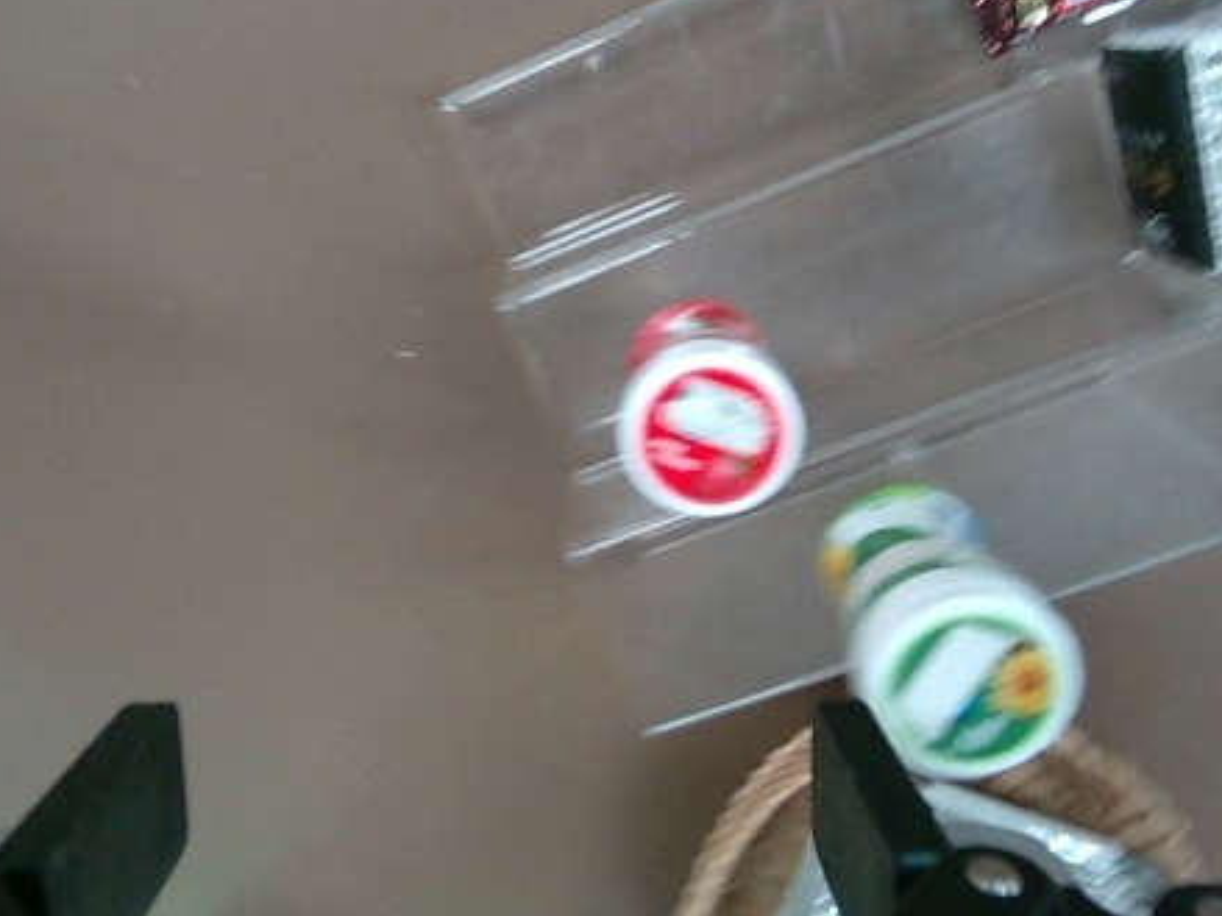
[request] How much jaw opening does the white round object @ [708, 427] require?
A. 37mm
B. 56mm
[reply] B
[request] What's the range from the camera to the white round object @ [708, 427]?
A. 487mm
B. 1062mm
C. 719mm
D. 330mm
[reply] D
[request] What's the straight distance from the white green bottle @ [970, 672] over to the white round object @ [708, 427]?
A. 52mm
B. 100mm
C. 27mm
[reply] B
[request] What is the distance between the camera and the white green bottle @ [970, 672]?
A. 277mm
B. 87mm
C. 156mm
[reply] A
